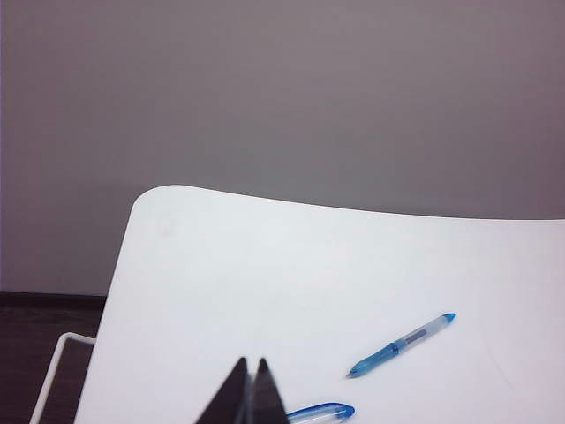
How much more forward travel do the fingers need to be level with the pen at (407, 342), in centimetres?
18.8
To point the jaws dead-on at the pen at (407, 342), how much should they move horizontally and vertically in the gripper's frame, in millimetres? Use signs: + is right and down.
[110, 189]
